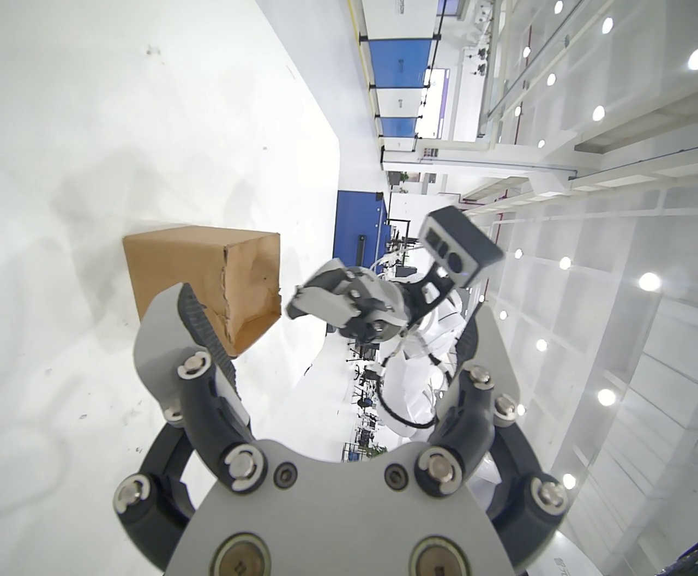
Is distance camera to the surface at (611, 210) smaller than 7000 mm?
Yes
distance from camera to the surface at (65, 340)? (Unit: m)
Around 0.144 m
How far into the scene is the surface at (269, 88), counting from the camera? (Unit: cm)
Around 32.7 cm
